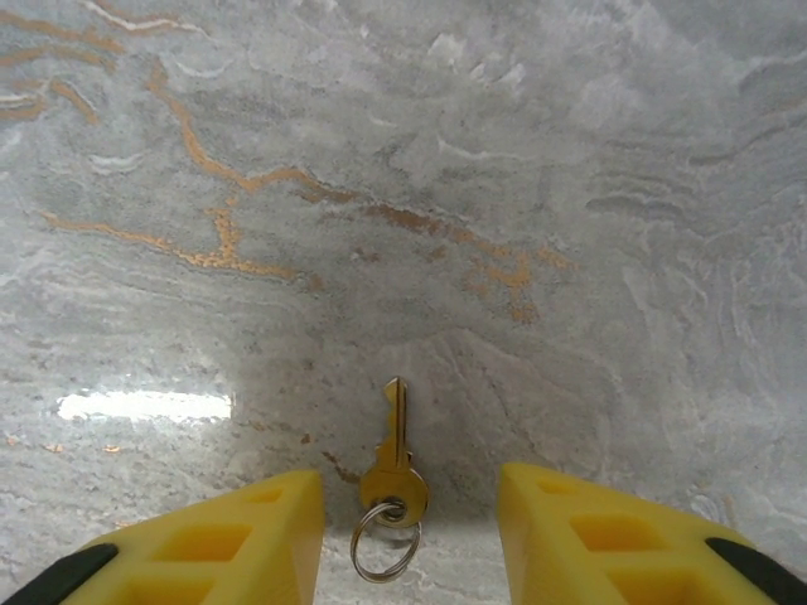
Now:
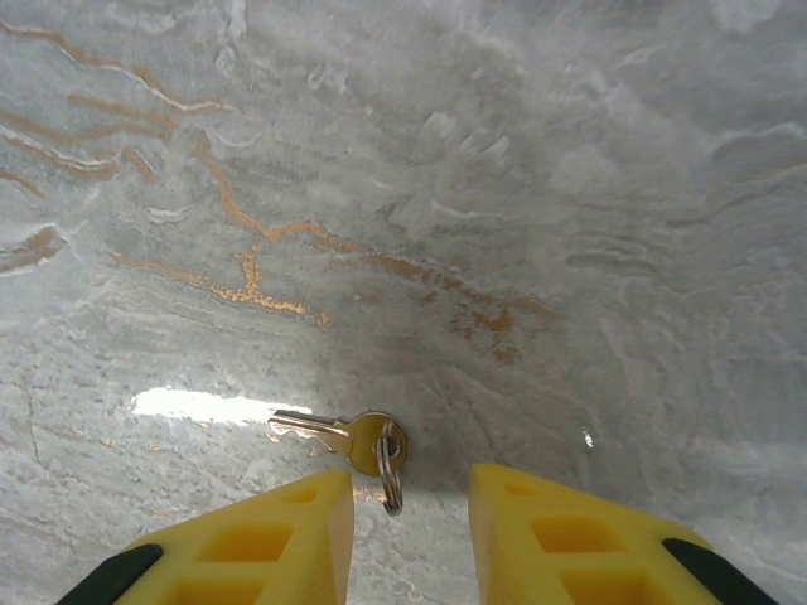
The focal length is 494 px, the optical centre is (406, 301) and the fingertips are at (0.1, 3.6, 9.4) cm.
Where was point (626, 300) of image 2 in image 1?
[649, 247]
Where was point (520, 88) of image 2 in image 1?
[537, 7]
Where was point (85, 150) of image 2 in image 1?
[0, 82]
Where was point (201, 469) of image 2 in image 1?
[173, 468]
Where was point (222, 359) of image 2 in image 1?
[194, 338]
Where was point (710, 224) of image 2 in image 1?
[736, 161]
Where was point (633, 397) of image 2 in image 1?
[655, 351]
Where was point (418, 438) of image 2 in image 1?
[427, 412]
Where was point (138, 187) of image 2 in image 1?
[74, 129]
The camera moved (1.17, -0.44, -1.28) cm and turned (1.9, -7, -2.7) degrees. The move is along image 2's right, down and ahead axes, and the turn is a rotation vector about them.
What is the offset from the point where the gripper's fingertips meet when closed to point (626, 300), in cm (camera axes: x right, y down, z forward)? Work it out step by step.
Match in image 1: (649, 247)
Lens distortion: small
Without the rotation = (649, 247) rotated by (-1.9, 7, 2.7) degrees = (730, 274)
Disparity in x = 730 - 626 = 104 px
Pixels from centre = 730 - 406 = 324 px
Depth = (focal length * move right - pixels from centre * move ahead) / disparity = (494 * 1.17 - 324 * (-1.28)) / 104 = (577.98 - (-414.72)) / 104 = 992.7 / 104 = 9.5 cm
Right of the camera = (x - centre x) * depth / focal length = (626 - 406) * 9.5 / 494 = 4.2 cm
Down from the camera = (y - centre y) * depth / focal length = (300 - 301) * 9.5 / 494 = 0.0 cm
Offset = (right, down, depth) - fingertips = (4.2, 0.0, 9.5) - (0.1, 3.6, 9.4) = (4.1, -3.6, 0.1) cm
Would closing now pinch that exact spot? no
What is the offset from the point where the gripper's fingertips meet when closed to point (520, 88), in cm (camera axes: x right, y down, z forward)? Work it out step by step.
Match in image 1: (537, 7)
Lens distortion: small
Without the rotation = (537, 7) rotated by (-1.9, 7, 2.7) degrees = (615, 25)
Disparity in x = 615 - 520 = 95 px
Pixels from centre = 615 - 406 = 209 px
Depth = (focal length * move right - pixels from centre * move ahead) / disparity = (494 * 1.17 - 209 * (-1.28)) / 95 = (577.98 - (-267.52)) / 95 = 845.5 / 95 = 8.9 cm
Right of the camera = (x - centre x) * depth / focal length = (520 - 406) * 8.9 / 494 = 2.1 cm
Down from the camera = (y - centre y) * depth / focal length = (88 - 301) * 8.9 / 494 = -3.8 cm
Offset = (right, down, depth) - fingertips = (2.1, -3.8, 8.9) - (0.1, 3.6, 9.4) = (2.0, -7.4, -0.5) cm
Would closing now pinch that exact spot? no
